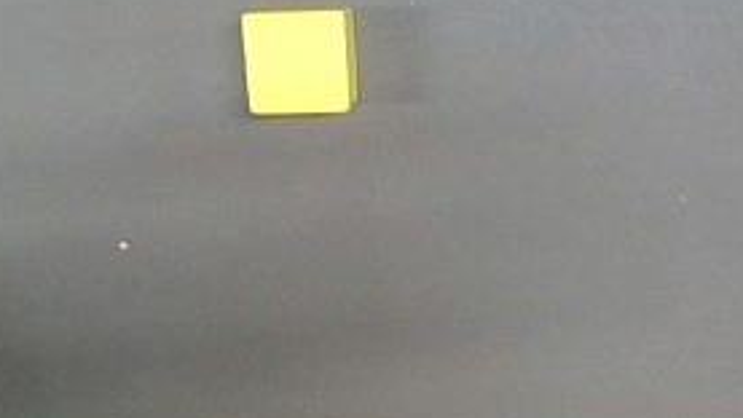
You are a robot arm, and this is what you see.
The width across the yellow block works out to 2.0 inches.
